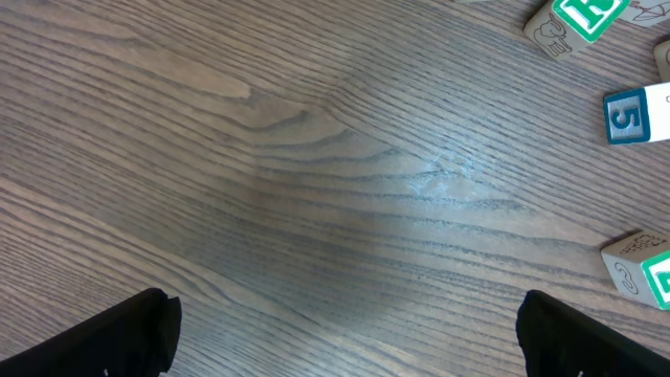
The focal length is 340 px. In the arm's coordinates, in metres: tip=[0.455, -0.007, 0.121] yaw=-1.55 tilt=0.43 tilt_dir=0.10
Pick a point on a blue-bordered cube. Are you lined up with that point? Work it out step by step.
Blue-bordered cube: at (635, 108)
Where the gripper would land: (341, 236)
Gap right in the image ≈ 0.162 m
Gap up in the image ≈ 0.079 m
Image right, in the arm's axes = (cos(yaw), sin(yaw)) = (cos(-1.55), sin(-1.55)) = (0.021, -1.000)
Image up, in the arm's axes = (-sin(yaw), cos(yaw)) = (1.000, 0.021)
Move = gap right × image right + gap up × image up = 0.162 × (0.021, -1.000) + 0.079 × (1.000, 0.021) = (0.082, -0.160) m
Target = tip + move = (0.455, -0.007) + (0.082, -0.160) = (0.537, -0.167) m
Length of the move = √(0.082² + (-0.160)²) = 0.180 m
Lined up (within 0.02 m)? 0.180 ≥ 0.02, so no
